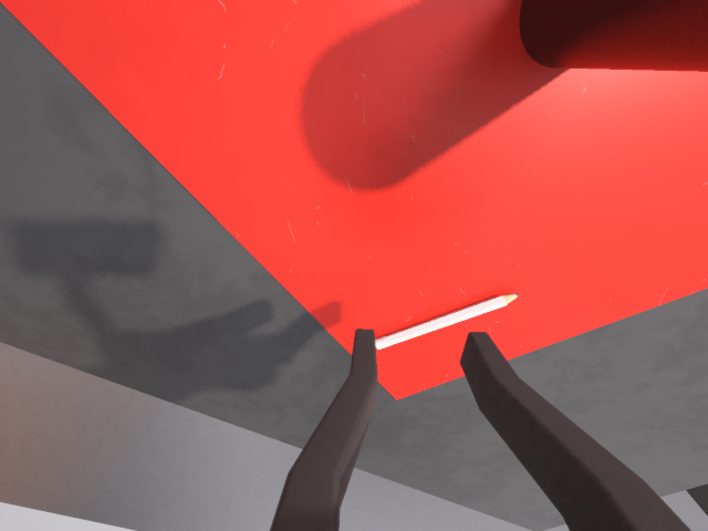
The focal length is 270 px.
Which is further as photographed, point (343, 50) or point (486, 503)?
point (486, 503)

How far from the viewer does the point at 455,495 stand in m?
0.40

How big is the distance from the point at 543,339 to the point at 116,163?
0.33 metres

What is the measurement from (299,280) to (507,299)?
154mm

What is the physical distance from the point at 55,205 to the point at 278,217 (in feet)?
0.48

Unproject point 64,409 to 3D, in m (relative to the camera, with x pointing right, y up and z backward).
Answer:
(-1.740, -0.868, -1.604)

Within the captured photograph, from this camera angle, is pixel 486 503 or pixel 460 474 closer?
pixel 460 474

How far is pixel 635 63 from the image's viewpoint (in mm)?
82

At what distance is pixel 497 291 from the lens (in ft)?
0.66

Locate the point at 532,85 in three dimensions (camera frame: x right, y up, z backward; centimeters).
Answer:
(9.0, 9.0, -13.4)

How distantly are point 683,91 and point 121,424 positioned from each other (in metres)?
2.49

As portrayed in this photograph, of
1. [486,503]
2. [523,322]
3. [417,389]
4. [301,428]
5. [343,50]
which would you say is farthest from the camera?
[486,503]

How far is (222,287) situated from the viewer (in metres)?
0.21

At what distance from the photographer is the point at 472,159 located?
153 mm

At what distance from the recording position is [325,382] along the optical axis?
266 mm

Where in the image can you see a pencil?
(445, 320)

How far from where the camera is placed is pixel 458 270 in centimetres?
19.2

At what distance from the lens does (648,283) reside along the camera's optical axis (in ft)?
0.64
